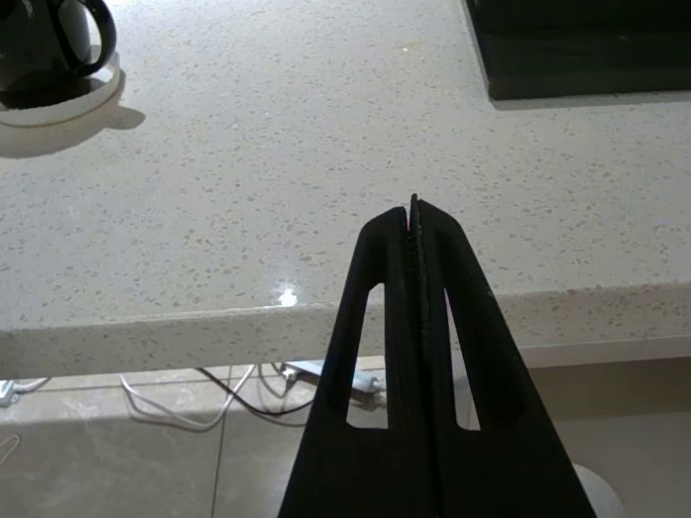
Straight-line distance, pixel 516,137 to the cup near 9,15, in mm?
311 mm.
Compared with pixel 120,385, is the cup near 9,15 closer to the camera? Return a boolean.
True
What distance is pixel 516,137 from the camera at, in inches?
14.4 in.
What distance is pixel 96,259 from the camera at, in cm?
31.8 cm.
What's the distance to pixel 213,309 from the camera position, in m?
0.292 m.
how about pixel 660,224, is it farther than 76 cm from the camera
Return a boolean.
False
